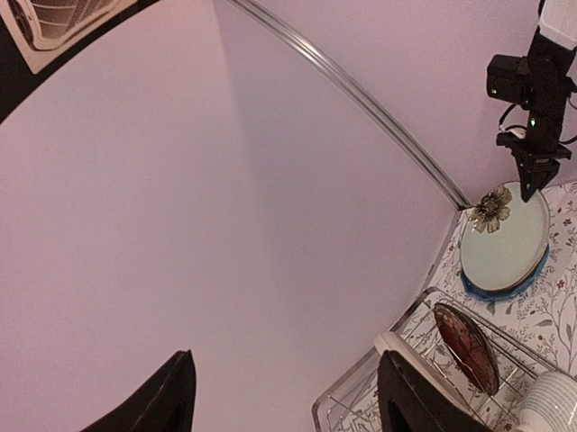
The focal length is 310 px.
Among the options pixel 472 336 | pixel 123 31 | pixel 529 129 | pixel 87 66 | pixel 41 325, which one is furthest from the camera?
pixel 123 31

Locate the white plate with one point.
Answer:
(390,345)

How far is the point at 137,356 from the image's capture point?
1.505 feet

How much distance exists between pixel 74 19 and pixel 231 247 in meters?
1.899

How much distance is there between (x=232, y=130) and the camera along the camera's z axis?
59.3cm

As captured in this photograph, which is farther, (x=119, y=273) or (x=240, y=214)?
(x=240, y=214)

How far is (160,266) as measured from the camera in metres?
0.504

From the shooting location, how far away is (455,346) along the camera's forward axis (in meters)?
0.370

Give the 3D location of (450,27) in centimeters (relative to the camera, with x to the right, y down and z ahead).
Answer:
(29.7, -33.4, 43.2)

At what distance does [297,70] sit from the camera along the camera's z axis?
677 mm

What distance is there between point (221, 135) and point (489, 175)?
625mm

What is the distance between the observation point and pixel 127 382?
44.1 centimetres

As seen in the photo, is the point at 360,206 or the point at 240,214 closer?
the point at 240,214

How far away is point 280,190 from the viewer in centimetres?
60.4

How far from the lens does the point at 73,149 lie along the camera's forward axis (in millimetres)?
477

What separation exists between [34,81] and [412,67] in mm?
2040

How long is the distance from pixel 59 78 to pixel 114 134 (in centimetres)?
19.9

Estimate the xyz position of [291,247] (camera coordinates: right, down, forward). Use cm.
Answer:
(1.1, 6.7, 58.9)
